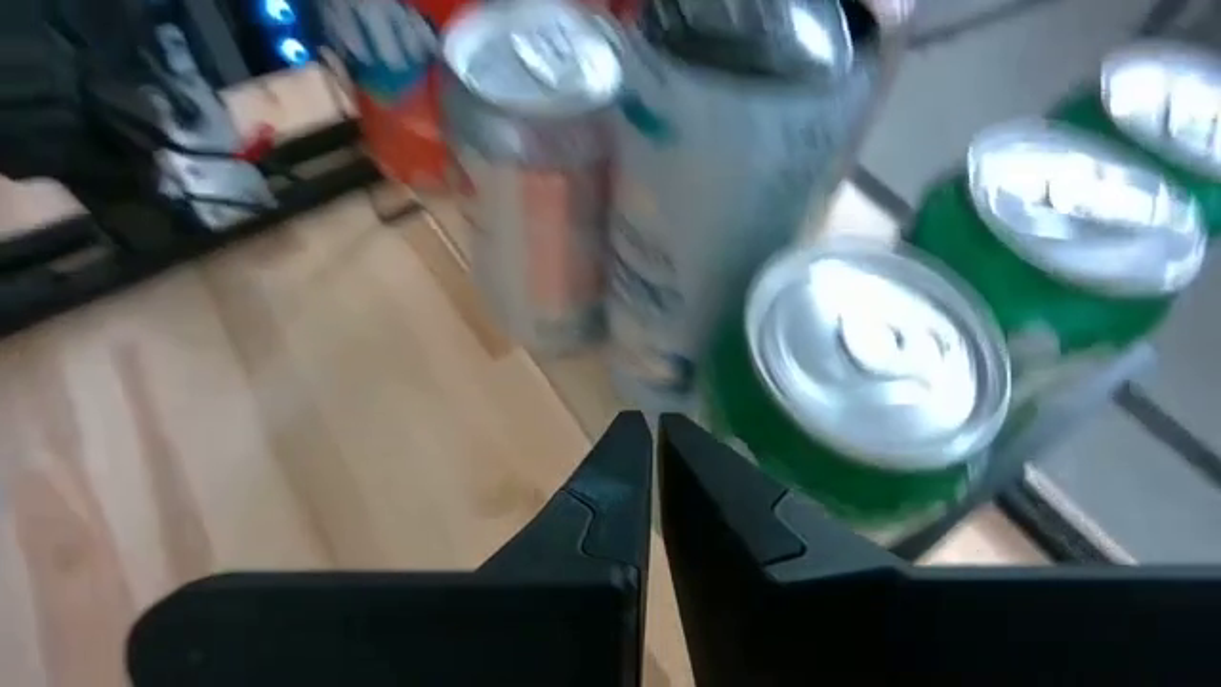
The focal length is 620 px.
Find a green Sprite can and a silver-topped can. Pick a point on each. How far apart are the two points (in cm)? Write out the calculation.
Green Sprite can: pixel (853, 378), depth ≈ 12.2 cm
Silver-topped can: pixel (531, 84), depth ≈ 17.2 cm
Offset across the image ≈ 10.5 cm
Depth offset = 17.2 - 12.2 = 5.0 cm
Distance = √(offset across the image² + depth offset²) = √(10.5² + 5.0²) = 11.6 cm
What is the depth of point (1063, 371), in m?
0.158
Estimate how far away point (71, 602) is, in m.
0.336
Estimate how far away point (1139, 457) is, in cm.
131.5
